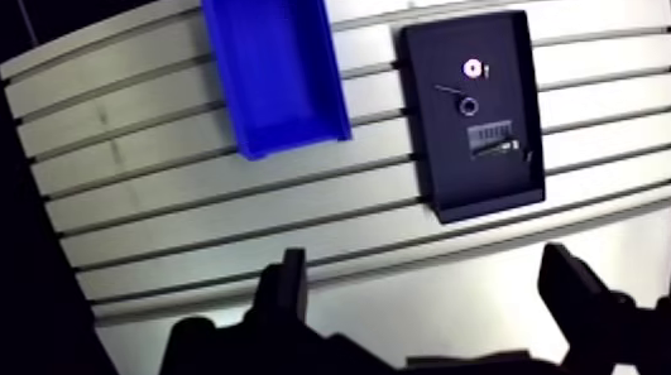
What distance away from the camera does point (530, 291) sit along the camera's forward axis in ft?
1.841

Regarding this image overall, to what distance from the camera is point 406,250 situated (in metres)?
0.549

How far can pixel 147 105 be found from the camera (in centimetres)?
48.3

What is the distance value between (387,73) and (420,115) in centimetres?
5.4

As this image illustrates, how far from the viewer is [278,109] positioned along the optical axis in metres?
0.487

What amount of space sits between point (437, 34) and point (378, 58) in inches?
2.57

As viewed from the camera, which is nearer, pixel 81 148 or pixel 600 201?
pixel 81 148

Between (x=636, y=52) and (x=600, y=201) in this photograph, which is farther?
(x=600, y=201)

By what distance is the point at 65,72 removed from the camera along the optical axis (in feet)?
1.531

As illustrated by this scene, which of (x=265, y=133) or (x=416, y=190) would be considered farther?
(x=416, y=190)

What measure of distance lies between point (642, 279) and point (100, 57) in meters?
0.734

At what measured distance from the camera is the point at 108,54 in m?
0.463

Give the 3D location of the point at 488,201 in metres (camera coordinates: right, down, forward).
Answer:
(0.165, 0.014, 0.506)

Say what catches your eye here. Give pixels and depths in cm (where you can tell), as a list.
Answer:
- tray (437, 177): 51.2 cm
- ring (469, 104)
- bolt (513, 145): 49.2 cm
- washer (474, 68): 47.2 cm
- table (186, 212): 52.5 cm

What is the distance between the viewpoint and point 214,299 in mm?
562

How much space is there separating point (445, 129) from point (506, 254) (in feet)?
0.557

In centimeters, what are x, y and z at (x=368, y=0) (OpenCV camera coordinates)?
(3.2, -18.6, 45.7)

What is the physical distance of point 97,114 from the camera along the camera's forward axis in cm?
48.4
